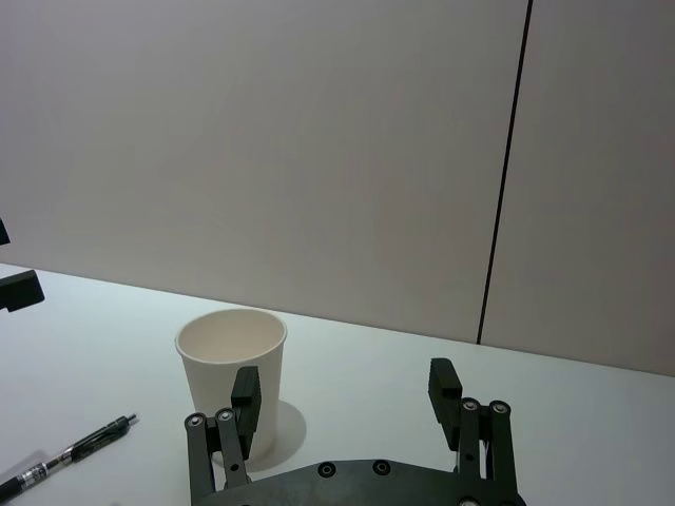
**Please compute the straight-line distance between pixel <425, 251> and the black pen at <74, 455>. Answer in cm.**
41.3

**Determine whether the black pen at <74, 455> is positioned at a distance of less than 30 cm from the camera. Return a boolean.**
false

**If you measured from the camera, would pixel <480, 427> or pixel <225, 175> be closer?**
pixel <480, 427>

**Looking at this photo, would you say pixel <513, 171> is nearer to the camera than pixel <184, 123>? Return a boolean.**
true

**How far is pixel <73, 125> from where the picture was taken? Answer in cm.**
59.7

